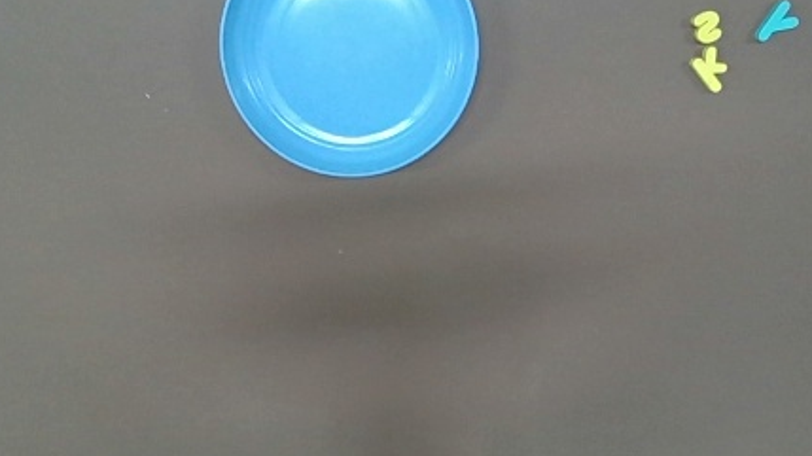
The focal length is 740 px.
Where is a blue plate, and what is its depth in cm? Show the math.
Pixel: (349, 44)
Endpoints: (220, 45), (479, 45)
Span in pixels = 479 - 220 = 259 px
Actual span ≈ 20.0 cm
Depth = focal length × actual span / span in pixels = 740 × 20.0 / 259 = 57.1 cm
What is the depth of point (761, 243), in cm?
63.2
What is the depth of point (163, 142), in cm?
60.4
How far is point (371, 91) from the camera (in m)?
0.588
